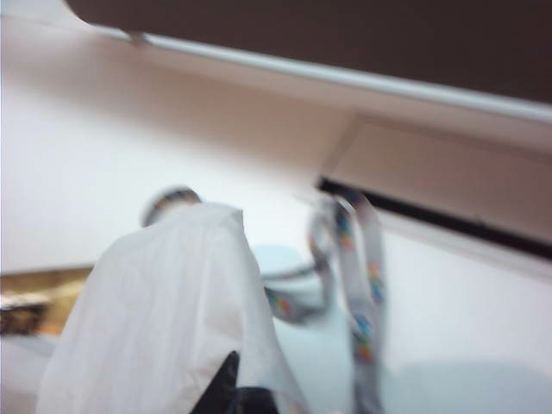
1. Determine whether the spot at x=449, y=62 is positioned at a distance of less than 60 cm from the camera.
Yes
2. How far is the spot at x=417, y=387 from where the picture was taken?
22.1 cm
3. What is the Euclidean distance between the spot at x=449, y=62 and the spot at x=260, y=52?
18.4 cm
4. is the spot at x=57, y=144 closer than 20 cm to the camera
No
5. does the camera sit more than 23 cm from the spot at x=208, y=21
Yes
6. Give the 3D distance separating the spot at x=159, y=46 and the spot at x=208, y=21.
10.6 cm
